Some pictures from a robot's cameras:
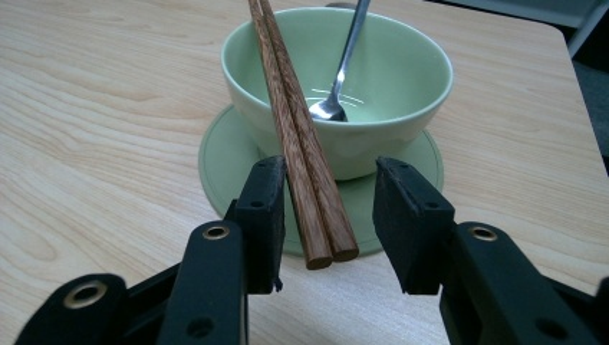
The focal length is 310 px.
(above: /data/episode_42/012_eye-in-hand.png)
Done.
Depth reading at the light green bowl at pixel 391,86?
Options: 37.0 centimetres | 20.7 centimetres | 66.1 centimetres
20.7 centimetres
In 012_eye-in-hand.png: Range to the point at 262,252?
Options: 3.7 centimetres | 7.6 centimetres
7.6 centimetres
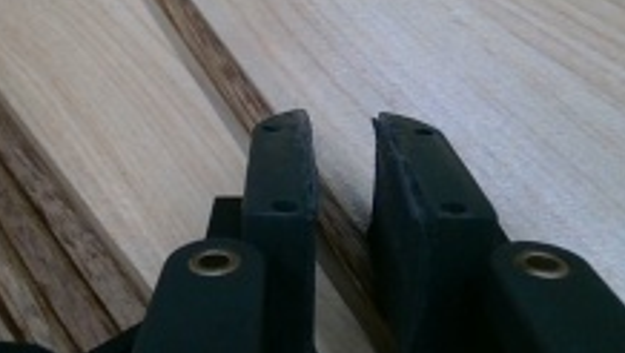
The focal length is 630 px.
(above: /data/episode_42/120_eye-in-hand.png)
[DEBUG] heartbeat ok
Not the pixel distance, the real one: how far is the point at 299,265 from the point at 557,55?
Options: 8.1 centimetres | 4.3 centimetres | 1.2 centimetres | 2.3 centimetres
8.1 centimetres
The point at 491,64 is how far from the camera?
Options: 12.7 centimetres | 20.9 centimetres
12.7 centimetres
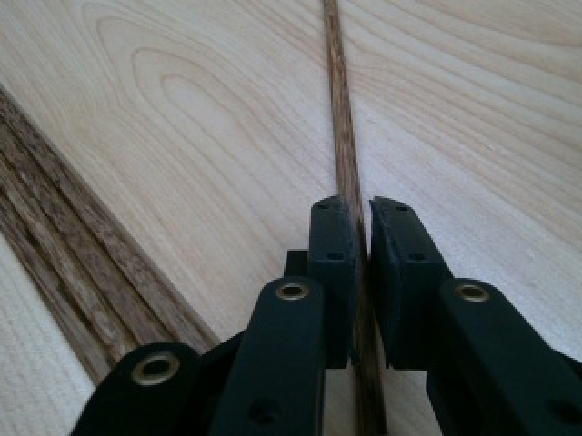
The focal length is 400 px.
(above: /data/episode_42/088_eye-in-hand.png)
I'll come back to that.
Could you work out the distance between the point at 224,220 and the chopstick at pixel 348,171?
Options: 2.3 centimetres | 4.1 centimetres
4.1 centimetres
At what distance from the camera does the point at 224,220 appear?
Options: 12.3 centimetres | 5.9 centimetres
12.3 centimetres
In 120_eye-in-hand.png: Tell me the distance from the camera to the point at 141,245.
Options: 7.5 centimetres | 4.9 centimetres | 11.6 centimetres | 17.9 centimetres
11.6 centimetres
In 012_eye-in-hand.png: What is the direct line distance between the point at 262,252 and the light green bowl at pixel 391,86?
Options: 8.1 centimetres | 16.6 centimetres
16.6 centimetres
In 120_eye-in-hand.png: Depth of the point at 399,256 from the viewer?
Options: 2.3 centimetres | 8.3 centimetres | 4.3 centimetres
8.3 centimetres
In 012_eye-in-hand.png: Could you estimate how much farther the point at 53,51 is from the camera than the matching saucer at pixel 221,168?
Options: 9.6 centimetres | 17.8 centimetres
9.6 centimetres
